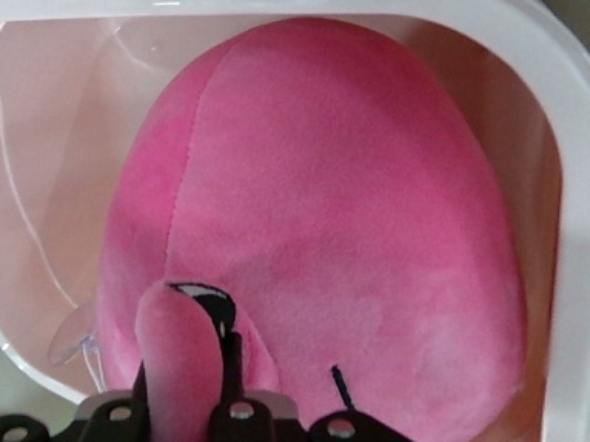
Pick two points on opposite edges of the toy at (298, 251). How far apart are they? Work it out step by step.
Real size ≈ 13.3 cm
Opposite edges: (97, 295), (505, 207)
Size in pixels = √((505 - 97)² + (295 - 207)²) = 417 px
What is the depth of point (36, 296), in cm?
37.9
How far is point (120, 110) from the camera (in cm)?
41.5
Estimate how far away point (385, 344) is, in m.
0.17
